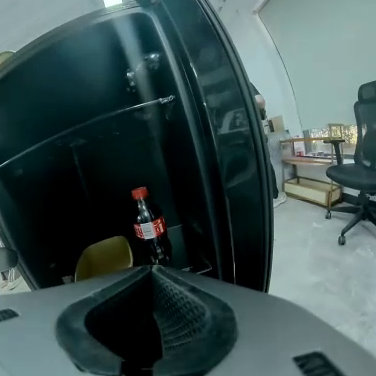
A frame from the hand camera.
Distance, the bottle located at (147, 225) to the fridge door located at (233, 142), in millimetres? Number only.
195
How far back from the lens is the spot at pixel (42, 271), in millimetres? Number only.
170
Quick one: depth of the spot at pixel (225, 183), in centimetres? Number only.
17.6
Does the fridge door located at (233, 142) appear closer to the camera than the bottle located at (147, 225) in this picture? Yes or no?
yes
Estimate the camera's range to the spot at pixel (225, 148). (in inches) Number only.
6.4
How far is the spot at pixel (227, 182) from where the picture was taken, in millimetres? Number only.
175
